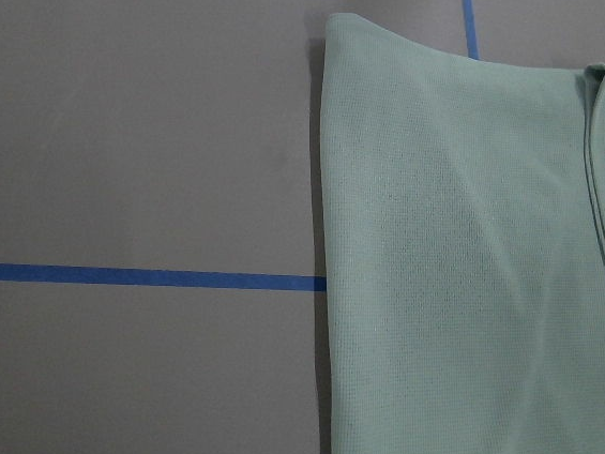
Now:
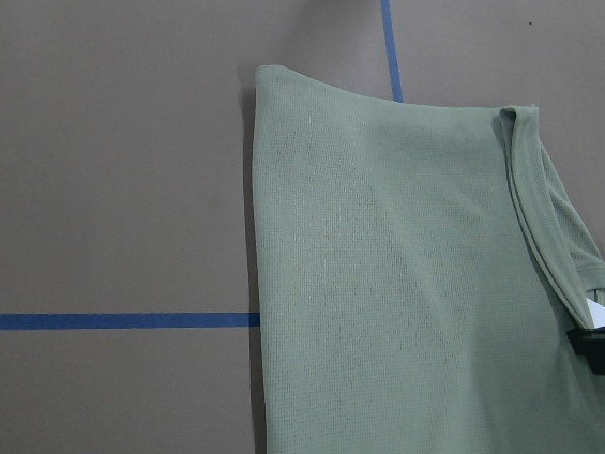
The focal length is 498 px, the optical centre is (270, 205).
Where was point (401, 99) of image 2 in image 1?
[476, 54]
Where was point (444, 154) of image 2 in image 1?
[522, 118]
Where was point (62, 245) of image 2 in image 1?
[125, 197]
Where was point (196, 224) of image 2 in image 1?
[262, 181]
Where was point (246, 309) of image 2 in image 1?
[311, 273]
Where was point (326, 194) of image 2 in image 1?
[397, 155]
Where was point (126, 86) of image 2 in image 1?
[190, 30]
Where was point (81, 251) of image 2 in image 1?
[144, 204]
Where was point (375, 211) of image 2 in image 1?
[448, 175]
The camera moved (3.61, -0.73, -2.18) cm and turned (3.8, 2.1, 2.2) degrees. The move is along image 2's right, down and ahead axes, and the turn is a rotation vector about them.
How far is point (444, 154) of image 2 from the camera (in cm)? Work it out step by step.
In image 1: (522, 118)
Lens distortion: small
With the camera's turn undone = (522, 118) rotated by (-3.8, -2.1, -2.2) degrees = (494, 144)
Shift in x = 494 - 444 = 50 px
Pixels from centre = 494 - 270 = 224 px
Depth = (focal length * move right - pixels from centre * move ahead) / shift = (498 * 3.61 - 224 * (-2.18)) / 50 = (1797.78 - (-488.32)) / 50 = 2286.1 / 50 = 45.7 cm
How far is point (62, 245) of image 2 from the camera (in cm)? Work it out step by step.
In image 1: (125, 197)
Lens distortion: small
With the camera's turn undone = (125, 197) rotated by (-3.8, -2.1, -2.2) degrees = (105, 236)
Shift in x = 105 - 62 = 43 px
Pixels from centre = 105 - 270 = -165 px
Depth = (focal length * move right - pixels from centre * move ahead) / shift = (498 * 3.61 - (-165) * (-2.18)) / 43 = (1797.78 - 359.7) / 43 = 1438.08 / 43 = 33.4 cm
